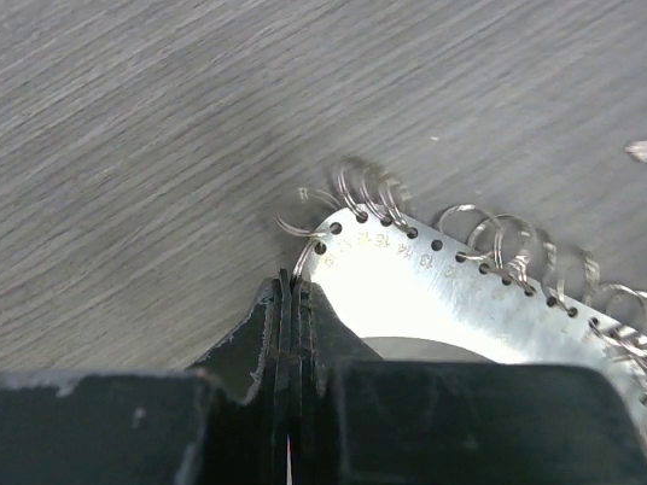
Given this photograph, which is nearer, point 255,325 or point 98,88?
point 255,325

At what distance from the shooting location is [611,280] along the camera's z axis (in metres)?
0.194

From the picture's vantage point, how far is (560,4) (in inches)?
7.29

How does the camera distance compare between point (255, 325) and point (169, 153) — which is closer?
point (255, 325)

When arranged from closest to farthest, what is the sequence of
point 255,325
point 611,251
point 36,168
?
1. point 255,325
2. point 36,168
3. point 611,251

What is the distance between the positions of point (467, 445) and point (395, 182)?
157 millimetres

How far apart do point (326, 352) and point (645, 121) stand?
0.178 meters

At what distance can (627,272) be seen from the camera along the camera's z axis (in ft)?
0.639

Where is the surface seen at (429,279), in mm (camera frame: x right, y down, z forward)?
(40, 14, 185)

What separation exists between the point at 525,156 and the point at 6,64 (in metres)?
0.200

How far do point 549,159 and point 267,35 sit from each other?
12.0 cm

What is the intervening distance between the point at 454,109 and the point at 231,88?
0.282 ft

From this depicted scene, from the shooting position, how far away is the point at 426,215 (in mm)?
186

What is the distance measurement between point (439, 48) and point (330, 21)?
0.043 metres

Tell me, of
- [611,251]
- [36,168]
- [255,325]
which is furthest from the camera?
[611,251]

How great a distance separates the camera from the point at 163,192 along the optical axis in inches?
6.93

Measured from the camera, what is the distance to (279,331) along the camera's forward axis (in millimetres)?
105

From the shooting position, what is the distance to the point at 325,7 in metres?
0.177

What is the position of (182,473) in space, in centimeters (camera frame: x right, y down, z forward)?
(-0.9, 1.5, 3.0)

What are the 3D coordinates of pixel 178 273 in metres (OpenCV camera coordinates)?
(-0.055, 0.012, 0.178)

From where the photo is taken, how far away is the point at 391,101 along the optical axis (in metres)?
0.182

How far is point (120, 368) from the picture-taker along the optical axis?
0.587 ft
